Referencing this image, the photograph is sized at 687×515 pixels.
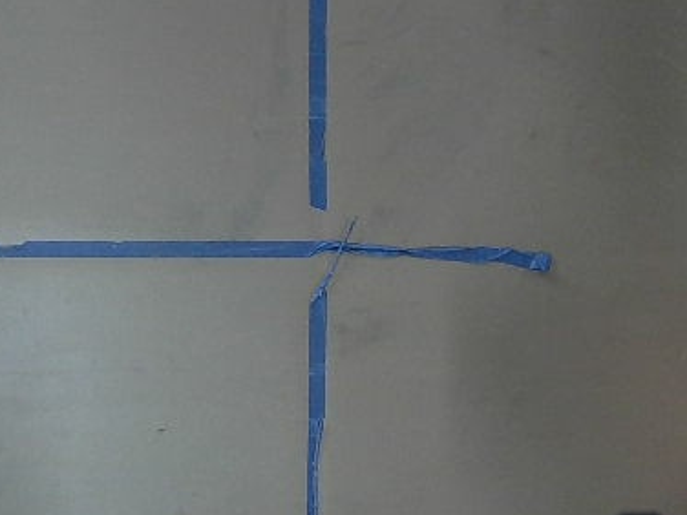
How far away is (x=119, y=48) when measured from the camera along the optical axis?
1.581 feet

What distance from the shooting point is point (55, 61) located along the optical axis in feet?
1.578

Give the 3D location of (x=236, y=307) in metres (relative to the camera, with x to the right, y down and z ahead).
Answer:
(-0.063, 0.030, 0.501)

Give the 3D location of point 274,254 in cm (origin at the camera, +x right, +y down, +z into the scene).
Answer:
(-4.1, -0.2, 49.9)

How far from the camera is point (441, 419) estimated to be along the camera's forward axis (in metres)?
0.514

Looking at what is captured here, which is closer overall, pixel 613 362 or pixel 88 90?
pixel 88 90

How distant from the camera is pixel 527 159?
1.639ft

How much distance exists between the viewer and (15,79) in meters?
0.481

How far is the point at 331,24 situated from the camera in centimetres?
48.6

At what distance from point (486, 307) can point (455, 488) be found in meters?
0.111

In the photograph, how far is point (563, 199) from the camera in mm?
503

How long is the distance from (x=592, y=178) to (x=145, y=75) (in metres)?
0.267

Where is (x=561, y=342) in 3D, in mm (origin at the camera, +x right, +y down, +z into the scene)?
(128, 50, 512)

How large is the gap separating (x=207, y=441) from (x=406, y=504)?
12.6 centimetres

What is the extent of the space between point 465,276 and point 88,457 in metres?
0.250

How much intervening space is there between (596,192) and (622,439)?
14.8cm

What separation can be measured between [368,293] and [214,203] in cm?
10.5

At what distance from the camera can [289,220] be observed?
497 millimetres

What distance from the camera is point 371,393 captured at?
0.511m

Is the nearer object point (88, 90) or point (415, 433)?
point (88, 90)
